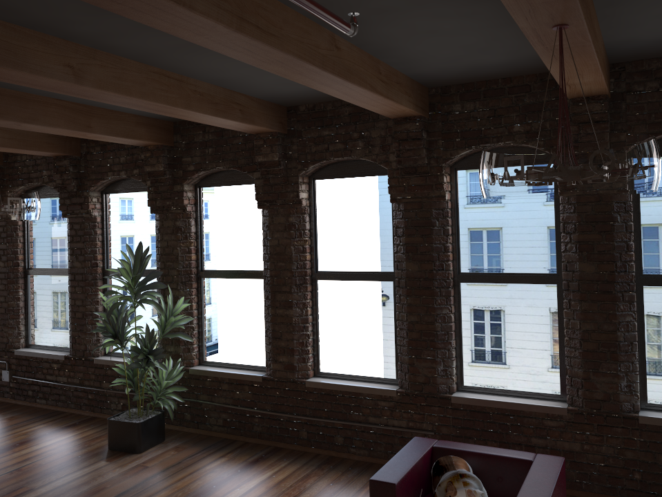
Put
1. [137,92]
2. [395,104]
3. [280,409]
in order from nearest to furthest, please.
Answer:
[137,92]
[395,104]
[280,409]

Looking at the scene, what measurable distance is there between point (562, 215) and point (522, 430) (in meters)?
1.81

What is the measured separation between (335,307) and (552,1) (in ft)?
13.2

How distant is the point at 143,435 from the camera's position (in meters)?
6.20

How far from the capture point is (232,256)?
21.9ft

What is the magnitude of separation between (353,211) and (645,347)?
9.07 ft

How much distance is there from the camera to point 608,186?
2.52 meters

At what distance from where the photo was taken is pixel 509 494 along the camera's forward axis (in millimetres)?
4185

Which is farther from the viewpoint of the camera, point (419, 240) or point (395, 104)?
point (419, 240)

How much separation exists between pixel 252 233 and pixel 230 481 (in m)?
2.44

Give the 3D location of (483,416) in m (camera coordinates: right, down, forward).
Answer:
(1.30, 1.43, 5.29)

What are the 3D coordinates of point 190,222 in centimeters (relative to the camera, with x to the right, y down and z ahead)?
(-156, -28, 678)

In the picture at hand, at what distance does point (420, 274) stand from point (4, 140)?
4.62 m

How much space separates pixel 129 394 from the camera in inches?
282

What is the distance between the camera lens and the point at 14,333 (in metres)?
8.20

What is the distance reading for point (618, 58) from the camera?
177 inches

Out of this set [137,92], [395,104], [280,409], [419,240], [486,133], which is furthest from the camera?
[280,409]

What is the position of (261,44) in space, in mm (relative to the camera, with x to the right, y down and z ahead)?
(-353, -1030, 3045)

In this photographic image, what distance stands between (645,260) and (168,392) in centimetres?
482

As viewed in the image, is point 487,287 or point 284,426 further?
point 284,426

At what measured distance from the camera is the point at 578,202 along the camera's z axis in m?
4.85

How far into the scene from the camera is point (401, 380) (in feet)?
18.7

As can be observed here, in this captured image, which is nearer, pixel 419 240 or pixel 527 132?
pixel 527 132
